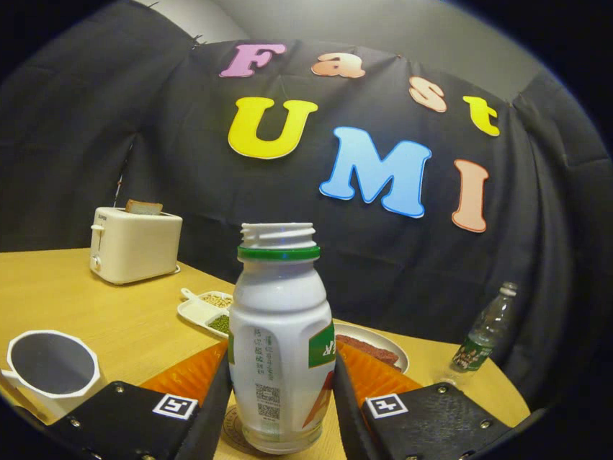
Relative to the camera, the plate at column 402, row 360 sits at a depth of 12.6 in.
The cream toaster at column 135, row 244 has a depth from the camera of 17.6 in.
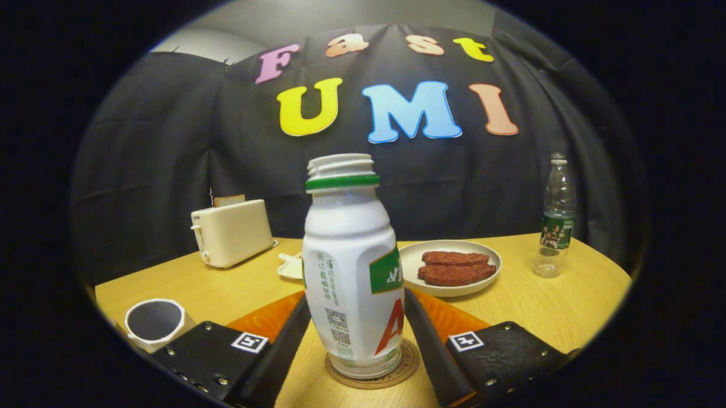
Relative to the camera, the toaster at column 232, row 232 sits at a depth of 18.2 in.
The spot at column 239, row 257 has a depth from the camera of 18.0 in.
